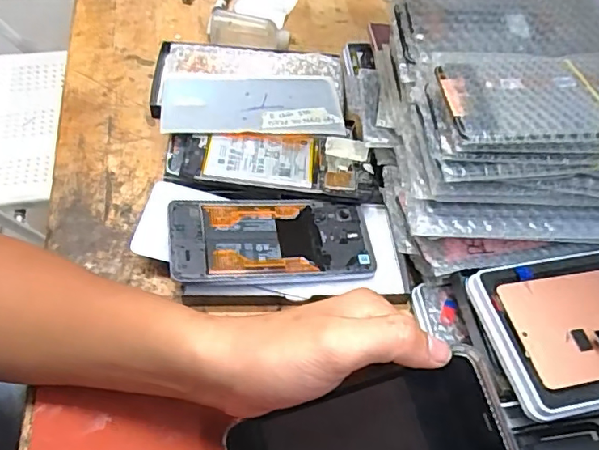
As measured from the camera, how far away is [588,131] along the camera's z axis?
13.29 inches

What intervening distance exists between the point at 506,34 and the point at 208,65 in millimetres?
271

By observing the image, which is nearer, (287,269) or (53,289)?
(53,289)

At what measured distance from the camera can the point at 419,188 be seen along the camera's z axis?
0.377m

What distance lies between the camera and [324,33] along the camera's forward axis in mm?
627

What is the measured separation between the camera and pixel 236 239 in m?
0.407

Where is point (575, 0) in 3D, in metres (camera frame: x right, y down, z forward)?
(0.220, -0.177, 0.433)

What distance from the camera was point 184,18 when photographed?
1.985 feet

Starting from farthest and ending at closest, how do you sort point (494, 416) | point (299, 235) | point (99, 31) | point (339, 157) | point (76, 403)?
1. point (99, 31)
2. point (339, 157)
3. point (299, 235)
4. point (76, 403)
5. point (494, 416)

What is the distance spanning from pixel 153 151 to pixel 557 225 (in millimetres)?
343

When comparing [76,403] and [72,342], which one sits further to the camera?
[76,403]

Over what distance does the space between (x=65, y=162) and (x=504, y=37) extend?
0.373 metres

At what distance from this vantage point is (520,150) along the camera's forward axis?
34.1cm

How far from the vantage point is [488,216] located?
1.260 ft

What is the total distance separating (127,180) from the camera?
1.494 ft

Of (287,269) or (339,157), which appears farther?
(339,157)

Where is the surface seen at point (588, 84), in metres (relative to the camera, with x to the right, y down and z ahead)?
(0.193, -0.093, 0.360)

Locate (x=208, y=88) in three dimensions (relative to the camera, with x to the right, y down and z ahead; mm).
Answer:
(-86, -128, 499)

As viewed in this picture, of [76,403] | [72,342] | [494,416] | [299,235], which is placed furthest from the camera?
[299,235]

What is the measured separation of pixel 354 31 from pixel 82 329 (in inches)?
18.99

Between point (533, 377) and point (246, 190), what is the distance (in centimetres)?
25.5

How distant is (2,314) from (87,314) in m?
0.055

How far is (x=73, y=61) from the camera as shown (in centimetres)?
53.6
